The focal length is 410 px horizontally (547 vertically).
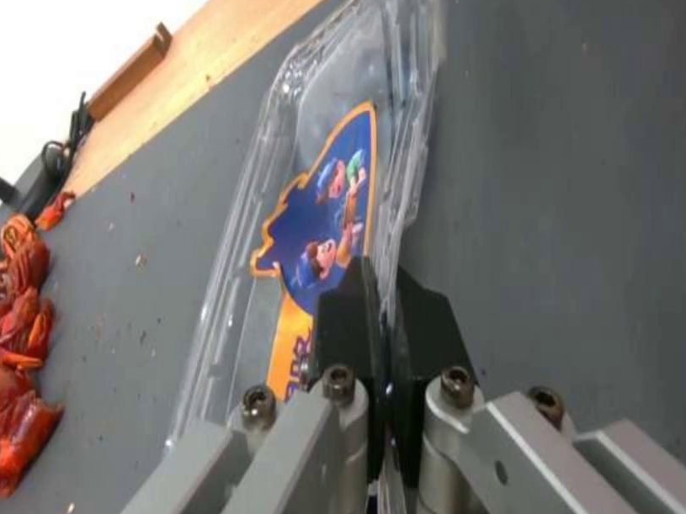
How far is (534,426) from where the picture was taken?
0.232 feet

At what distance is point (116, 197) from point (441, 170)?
34.3 centimetres

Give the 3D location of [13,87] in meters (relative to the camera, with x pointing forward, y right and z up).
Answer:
(0.628, -0.512, 0.198)

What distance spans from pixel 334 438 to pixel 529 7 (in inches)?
7.27

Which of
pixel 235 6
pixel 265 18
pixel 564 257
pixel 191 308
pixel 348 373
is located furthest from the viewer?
pixel 235 6

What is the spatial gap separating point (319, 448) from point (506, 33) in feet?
0.592

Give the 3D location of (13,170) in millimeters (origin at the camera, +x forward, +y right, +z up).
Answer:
(728, -595, 118)

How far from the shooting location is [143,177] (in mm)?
378

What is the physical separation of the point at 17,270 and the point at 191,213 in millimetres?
228

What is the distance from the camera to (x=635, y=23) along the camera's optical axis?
0.157m

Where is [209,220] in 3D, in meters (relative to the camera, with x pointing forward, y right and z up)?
(0.274, -0.090, 0.018)

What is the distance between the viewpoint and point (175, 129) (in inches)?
15.24

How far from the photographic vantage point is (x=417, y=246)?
16.8cm

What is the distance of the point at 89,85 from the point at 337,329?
2.199 feet

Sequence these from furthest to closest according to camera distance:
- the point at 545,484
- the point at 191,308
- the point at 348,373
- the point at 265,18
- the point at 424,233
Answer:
the point at 265,18, the point at 191,308, the point at 424,233, the point at 348,373, the point at 545,484

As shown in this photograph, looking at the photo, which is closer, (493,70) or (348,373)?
(348,373)

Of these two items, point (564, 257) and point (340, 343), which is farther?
point (564, 257)

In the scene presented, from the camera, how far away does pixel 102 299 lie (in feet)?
1.032

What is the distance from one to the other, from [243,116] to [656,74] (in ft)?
0.838

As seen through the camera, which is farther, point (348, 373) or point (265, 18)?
point (265, 18)

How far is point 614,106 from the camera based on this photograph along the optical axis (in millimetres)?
146

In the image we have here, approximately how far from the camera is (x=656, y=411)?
0.335ft

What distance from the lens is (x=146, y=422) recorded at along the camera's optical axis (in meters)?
0.217
